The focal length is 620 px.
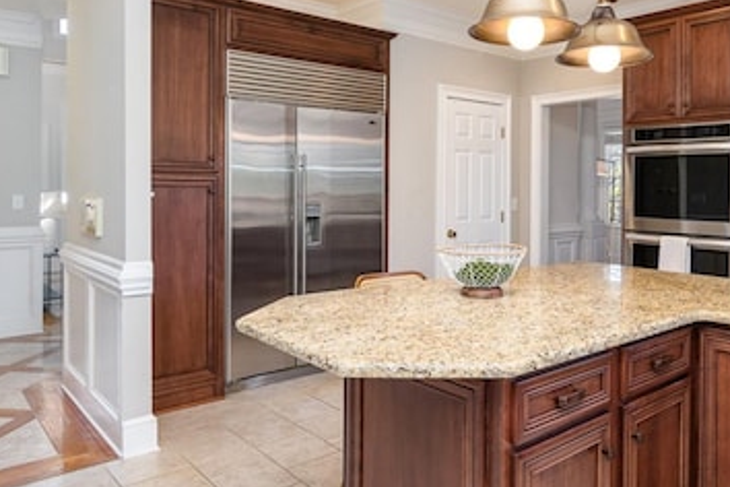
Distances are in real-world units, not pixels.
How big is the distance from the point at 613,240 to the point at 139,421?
521 centimetres

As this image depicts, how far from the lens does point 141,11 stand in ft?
9.73

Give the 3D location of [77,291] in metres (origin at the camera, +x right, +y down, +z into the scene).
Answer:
(-1.63, 0.26, 3.77)

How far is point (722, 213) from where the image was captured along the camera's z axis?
3.50 meters

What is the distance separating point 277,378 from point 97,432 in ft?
3.68

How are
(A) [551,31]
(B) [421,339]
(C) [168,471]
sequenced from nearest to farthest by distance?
(B) [421,339]
(A) [551,31]
(C) [168,471]

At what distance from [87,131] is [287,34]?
1328 millimetres

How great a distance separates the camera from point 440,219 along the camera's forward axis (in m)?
4.92

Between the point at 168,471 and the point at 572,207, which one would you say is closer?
the point at 168,471

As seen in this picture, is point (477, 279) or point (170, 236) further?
point (170, 236)

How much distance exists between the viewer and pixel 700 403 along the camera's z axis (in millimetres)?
1960

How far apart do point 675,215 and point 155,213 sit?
3133 millimetres

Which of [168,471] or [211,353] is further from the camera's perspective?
[211,353]

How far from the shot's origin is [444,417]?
1.59 m

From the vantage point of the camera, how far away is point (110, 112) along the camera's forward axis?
314 cm

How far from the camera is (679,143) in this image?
12.1 ft

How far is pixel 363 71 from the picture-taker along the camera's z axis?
14.3ft

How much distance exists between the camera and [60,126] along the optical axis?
7.13m

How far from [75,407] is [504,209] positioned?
3494 mm

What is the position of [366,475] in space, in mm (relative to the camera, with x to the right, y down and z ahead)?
(13, 667, 1887)

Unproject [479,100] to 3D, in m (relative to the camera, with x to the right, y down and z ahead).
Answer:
(0.99, -1.23, 5.14)

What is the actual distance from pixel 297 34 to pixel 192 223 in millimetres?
1388

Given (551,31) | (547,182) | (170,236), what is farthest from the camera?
(547,182)
